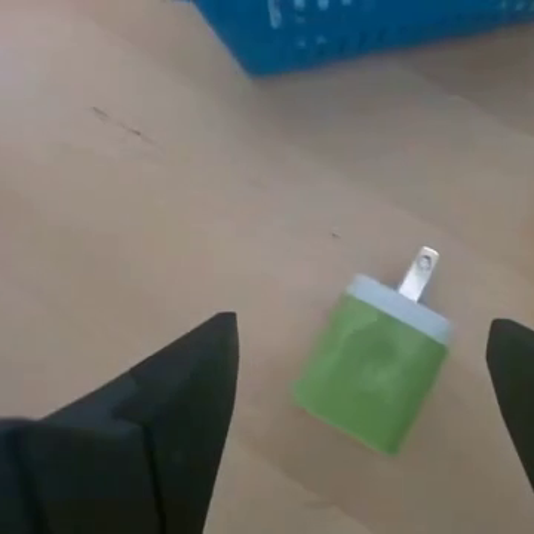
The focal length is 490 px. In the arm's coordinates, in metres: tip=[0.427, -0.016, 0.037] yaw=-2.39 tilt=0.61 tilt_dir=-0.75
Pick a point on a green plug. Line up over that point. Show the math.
Green plug: pixel (377, 364)
Going straight down, the gripper lands at: (374, 353)
Error right in the image ~ 0.000 m
Error up in the image ~ -0.003 m
Image right, in the arm's axes = (cos(yaw), sin(yaw)) = (cos(-2.39), sin(-2.39)) = (-0.731, -0.683)
Image up, in the arm's axes = (-sin(yaw), cos(yaw)) = (0.683, -0.731)
Move = error right * image right + error up * image up = 0.000 * (-0.731, -0.683) + (-0.003) * (0.683, -0.731) = (-0.002, 0.002) m
Target = tip + move = (0.427, -0.016) + (-0.002, 0.002) = (0.425, -0.014) m
Distance to move = sqrt((-0.002)**2 + 0.002**2) = 0.003 m
Lined up before moving (within 0.02 m)? 0.003 < 0.02, so yes
